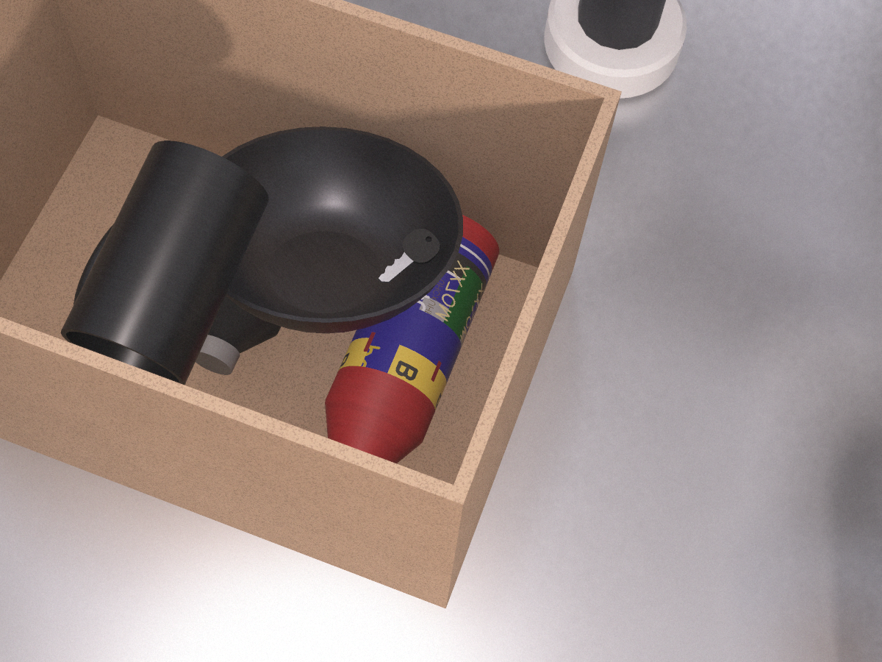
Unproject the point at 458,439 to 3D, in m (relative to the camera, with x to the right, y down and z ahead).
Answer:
(0.012, 0.073, 0.877)

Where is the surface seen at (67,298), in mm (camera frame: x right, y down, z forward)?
(-261, -23, 911)

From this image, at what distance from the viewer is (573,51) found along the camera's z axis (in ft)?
3.202

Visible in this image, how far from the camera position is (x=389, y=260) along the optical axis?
0.827m

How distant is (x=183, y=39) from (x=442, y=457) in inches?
12.62

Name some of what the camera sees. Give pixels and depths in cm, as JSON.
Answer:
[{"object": "bowl", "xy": [340, 229], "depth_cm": 84.3}, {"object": "bottle", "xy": [409, 358], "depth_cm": 82.7}]

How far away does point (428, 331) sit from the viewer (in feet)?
2.748

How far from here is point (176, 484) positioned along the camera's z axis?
2.637 feet

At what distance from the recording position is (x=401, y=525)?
702 mm

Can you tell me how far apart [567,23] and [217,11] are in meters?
0.301

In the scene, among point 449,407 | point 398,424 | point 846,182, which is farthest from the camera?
point 846,182

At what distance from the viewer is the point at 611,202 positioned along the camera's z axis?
0.962 metres

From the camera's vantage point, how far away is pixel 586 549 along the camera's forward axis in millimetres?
851

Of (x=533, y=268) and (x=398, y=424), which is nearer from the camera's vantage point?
(x=398, y=424)

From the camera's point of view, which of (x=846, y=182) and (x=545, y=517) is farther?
(x=846, y=182)

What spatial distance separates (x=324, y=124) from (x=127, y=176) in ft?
0.574

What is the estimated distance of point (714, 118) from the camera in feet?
3.272

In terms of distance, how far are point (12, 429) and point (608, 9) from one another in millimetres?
504
